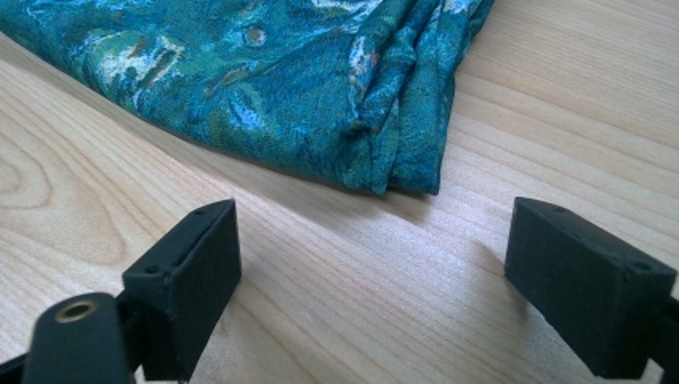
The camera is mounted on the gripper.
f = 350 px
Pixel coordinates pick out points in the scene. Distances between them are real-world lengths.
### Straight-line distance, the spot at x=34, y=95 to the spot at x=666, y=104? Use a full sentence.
The actual distance between the spot at x=34, y=95 and the spot at x=666, y=104 is close to 249 mm.

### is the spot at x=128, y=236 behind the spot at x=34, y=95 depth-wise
no

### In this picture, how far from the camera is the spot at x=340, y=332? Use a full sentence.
The spot at x=340, y=332 has a depth from the camera of 96 mm.

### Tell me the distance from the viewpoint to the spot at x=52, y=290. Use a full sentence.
In this image, the depth of the spot at x=52, y=290 is roughly 104 mm.

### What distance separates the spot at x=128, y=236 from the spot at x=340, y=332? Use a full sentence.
Going straight from the spot at x=128, y=236 to the spot at x=340, y=332 covers 73 mm.

